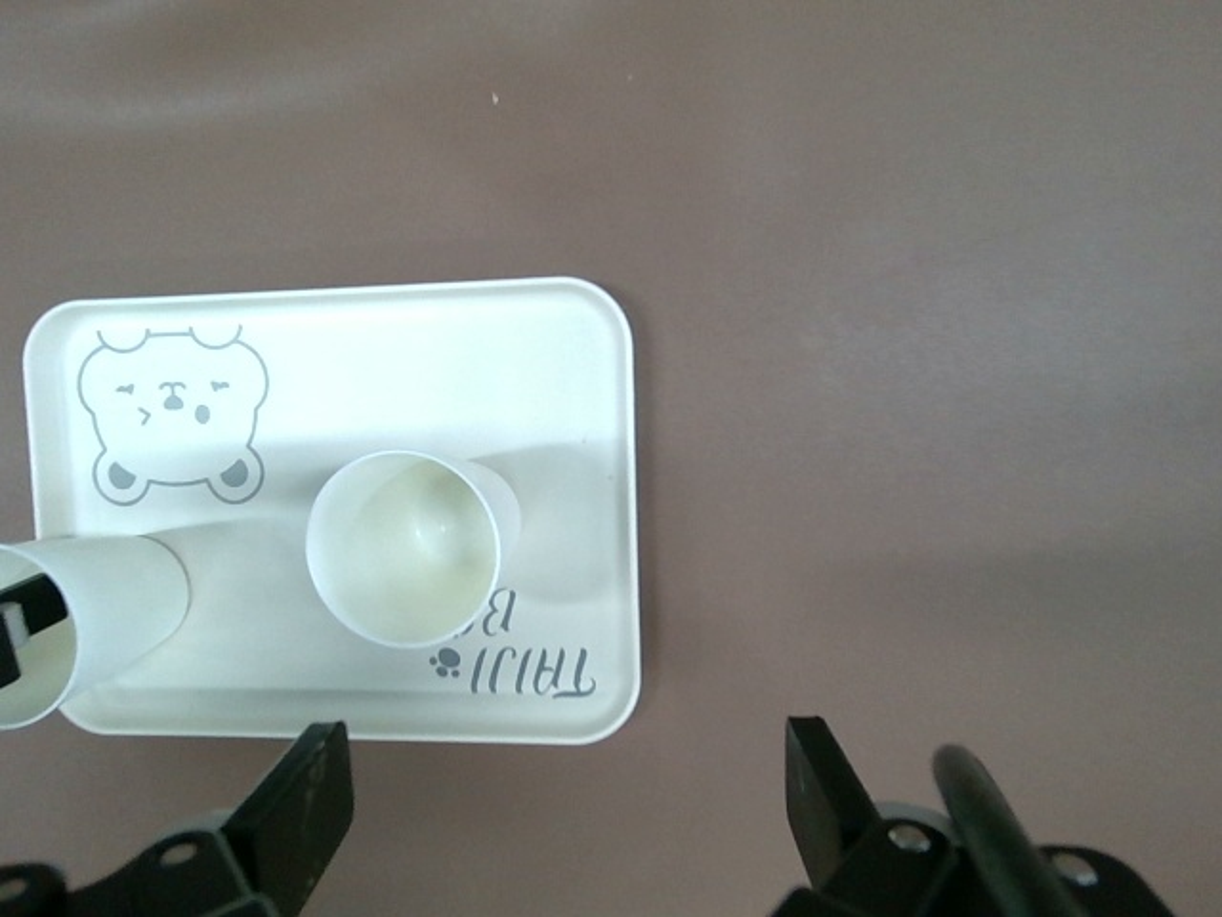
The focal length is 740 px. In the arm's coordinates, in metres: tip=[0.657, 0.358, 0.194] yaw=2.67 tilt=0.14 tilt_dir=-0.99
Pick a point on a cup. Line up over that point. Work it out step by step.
Cup: pixel (413, 530)
Where the gripper would land: (638, 569)
Error right in the picture ≈ -0.112 m
Error up in the picture ≈ 0.018 m
Picture right, in the arm's axes = (cos(yaw), sin(yaw)) = (cos(2.67), sin(2.67)) = (-0.891, 0.454)
Picture up, in the arm's axes = (-sin(yaw), cos(yaw)) = (-0.454, -0.891)
Move = error right * picture right + error up * picture up = -0.112 * (-0.891, 0.454) + 0.018 * (-0.454, -0.891) = (0.092, -0.067) m
New position = tip + move = (0.657, 0.358) + (0.092, -0.067) = (0.749, 0.291) m
Distance to move = sqrt(0.092^2 + (-0.067)^2) = 0.114 m
Lined up to begin with (within 0.02 m)? 0.114 >= 0.02, so no
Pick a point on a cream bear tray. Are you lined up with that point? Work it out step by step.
Cream bear tray: pixel (193, 419)
Where the gripper would land: (638, 569)
Error right in the picture ≈ -0.226 m
Error up in the picture ≈ 0.074 m
Picture right, in the arm's axes = (cos(yaw), sin(yaw)) = (cos(2.67), sin(2.67)) = (-0.891, 0.454)
Picture up, in the arm's axes = (-sin(yaw), cos(yaw)) = (-0.454, -0.891)
Move = error right * picture right + error up * picture up = -0.226 * (-0.891, 0.454) + 0.074 * (-0.454, -0.891) = (0.168, -0.169) m
New position = tip + move = (0.657, 0.358) + (0.168, -0.169) = (0.825, 0.189) m
Distance to move = sqrt(0.168^2 + (-0.169)^2) = 0.238 m
Lined up (within 0.02 m)? 0.238 >= 0.02, so no
